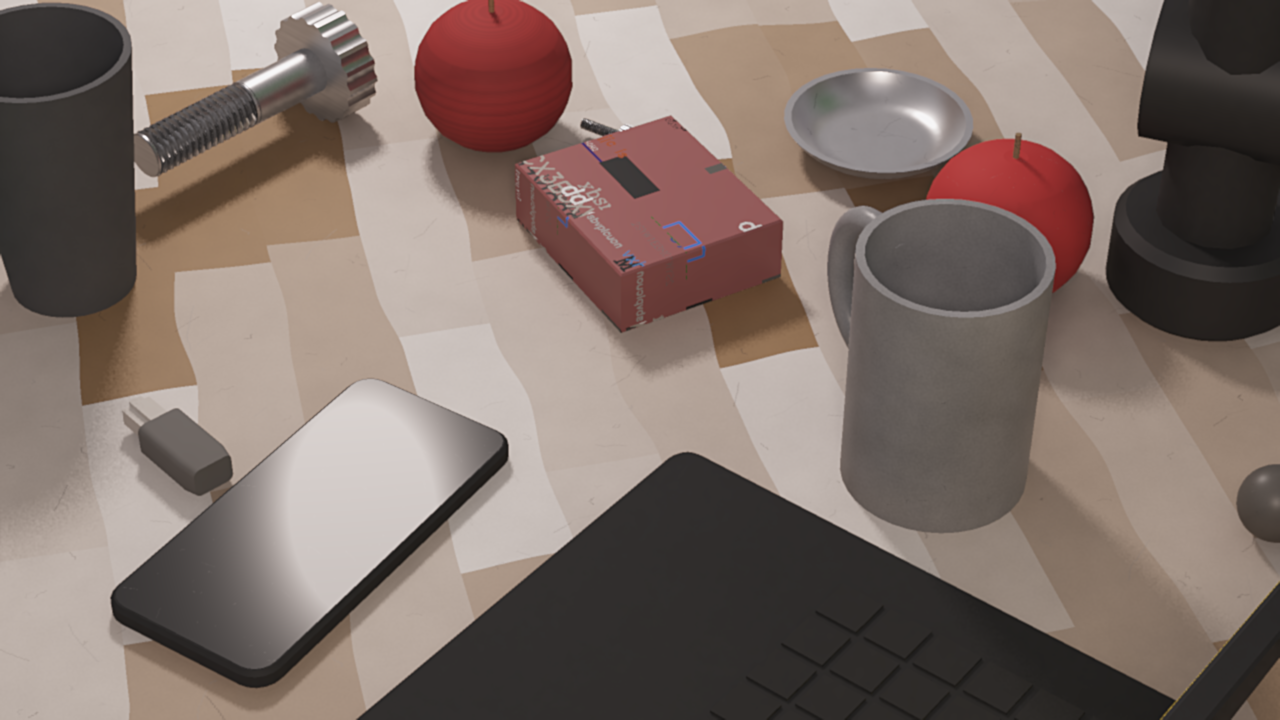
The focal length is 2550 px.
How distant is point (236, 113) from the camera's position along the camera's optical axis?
1033 millimetres

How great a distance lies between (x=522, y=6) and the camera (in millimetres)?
1039

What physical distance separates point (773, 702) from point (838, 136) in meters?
0.334

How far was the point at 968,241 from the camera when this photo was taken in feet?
2.885

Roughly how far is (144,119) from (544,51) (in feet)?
0.589

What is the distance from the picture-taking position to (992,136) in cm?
107.3

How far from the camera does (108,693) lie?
0.819 metres

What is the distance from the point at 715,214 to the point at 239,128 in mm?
205

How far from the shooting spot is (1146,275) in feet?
3.139

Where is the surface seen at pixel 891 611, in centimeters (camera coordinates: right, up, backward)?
(8.2, -8.2, -83.3)

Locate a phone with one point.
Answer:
(309, 532)

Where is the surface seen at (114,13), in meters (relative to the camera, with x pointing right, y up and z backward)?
(-0.236, 0.155, -1.145)

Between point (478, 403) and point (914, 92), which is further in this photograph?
point (914, 92)

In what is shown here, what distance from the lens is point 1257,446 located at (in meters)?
0.918

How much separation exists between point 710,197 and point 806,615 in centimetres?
21.5

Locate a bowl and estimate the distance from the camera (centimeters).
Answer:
[878, 122], 107.3 centimeters

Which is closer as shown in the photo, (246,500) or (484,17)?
(246,500)

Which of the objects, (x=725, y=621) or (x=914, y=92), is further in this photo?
(x=914, y=92)

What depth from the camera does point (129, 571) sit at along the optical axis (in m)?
0.864
